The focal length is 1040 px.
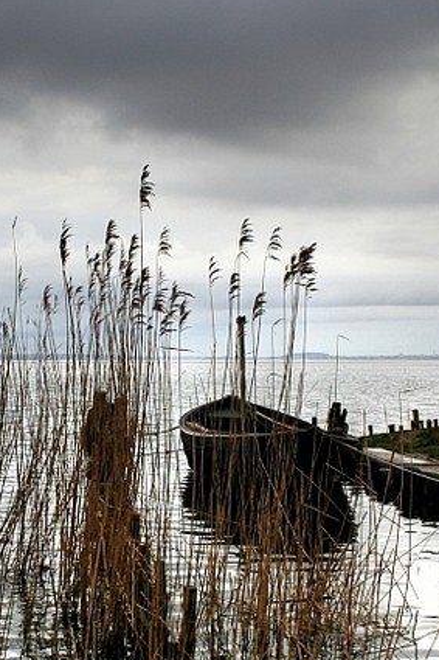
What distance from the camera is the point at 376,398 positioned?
48.4 m

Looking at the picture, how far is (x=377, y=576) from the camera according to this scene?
16.7 feet

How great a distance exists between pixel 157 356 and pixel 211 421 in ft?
21.1

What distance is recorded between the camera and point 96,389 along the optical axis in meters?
5.46

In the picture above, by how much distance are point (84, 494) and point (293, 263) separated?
1934 millimetres

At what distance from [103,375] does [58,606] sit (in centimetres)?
132

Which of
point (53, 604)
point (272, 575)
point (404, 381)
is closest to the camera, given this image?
point (272, 575)

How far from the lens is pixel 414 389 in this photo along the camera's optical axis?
60.6 meters

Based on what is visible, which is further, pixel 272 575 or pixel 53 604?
pixel 53 604

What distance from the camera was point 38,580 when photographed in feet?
20.7

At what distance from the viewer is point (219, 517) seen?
514cm

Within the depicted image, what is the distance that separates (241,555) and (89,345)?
57.8 inches

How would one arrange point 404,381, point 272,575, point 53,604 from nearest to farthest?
1. point 272,575
2. point 53,604
3. point 404,381

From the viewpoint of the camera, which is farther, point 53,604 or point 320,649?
point 53,604

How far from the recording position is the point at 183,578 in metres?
7.51

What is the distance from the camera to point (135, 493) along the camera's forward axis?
204 inches

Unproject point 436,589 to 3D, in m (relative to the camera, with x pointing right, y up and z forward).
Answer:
(1.61, -1.94, 7.77)

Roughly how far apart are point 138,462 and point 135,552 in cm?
45

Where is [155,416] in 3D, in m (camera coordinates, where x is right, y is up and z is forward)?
(-0.34, -0.47, 5.52)

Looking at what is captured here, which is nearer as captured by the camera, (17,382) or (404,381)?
(17,382)

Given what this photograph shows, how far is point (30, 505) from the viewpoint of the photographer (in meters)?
8.03

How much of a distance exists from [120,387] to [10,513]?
7.07ft

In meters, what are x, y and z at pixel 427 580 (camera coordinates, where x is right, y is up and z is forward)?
(1.61, -1.95, 8.12)
